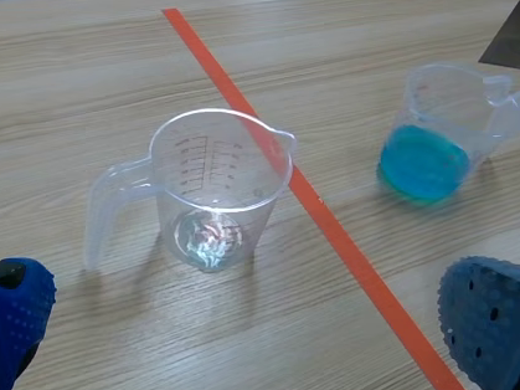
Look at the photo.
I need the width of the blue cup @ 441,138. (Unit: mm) 79
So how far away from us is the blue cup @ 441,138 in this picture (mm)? 385
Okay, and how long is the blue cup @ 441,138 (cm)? 11.3
